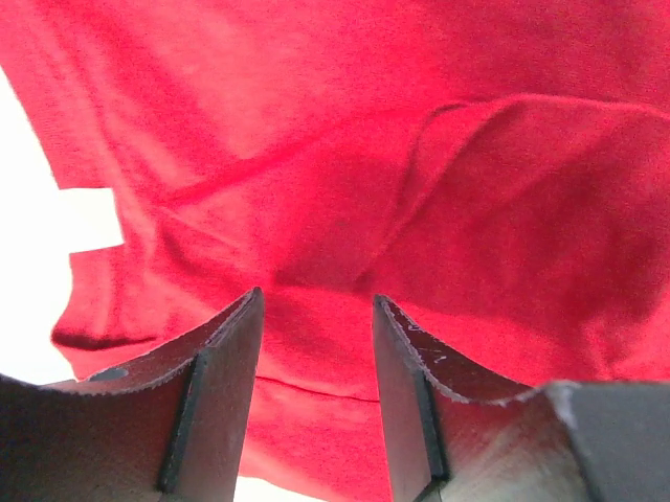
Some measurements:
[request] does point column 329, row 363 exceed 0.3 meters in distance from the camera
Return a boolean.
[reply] false
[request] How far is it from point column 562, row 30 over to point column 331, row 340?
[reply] 0.134 meters
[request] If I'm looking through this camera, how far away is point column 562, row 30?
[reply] 0.113 meters
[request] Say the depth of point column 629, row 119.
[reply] 0.121 meters
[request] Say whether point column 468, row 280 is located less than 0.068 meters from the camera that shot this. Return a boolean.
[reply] false
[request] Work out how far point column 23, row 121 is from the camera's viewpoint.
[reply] 0.163 meters
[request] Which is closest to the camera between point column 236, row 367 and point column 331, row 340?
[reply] point column 236, row 367
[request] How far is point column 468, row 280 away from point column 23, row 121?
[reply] 0.186 meters
